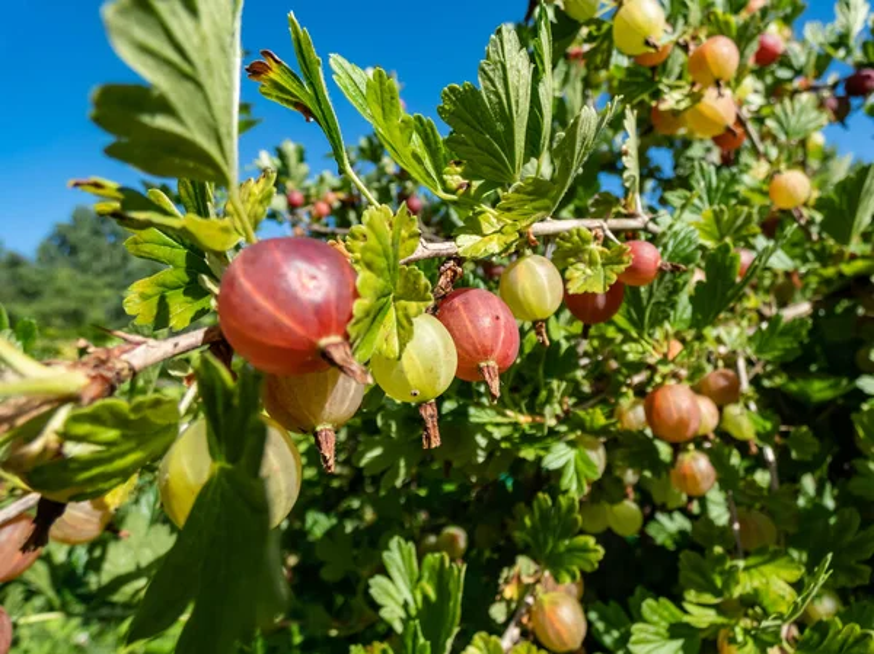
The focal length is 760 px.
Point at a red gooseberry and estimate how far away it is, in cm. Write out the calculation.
Location: (290, 308)
Endpoints: (239, 254), (360, 380)
Apparent size = sqrt((360 - 239)^2 + (380 - 254)^2) = 175 px
True size ≈ 2.7 cm
Depth = focal length * true size / apparent size = 760 * 2.7 / 175 = 11.7 cm
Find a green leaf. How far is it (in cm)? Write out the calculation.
Location: (300, 88)
Endpoints: (289, 13), (350, 171)
Apparent size = sqrt((350 - 289)^2 + (171 - 13)^2) = 169 px
True size ≈ 3.5 cm
Depth = focal length * true size / apparent size = 760 * 3.5 / 169 = 15.7 cm
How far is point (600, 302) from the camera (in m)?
0.19
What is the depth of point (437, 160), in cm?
17.0
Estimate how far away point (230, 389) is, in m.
0.11
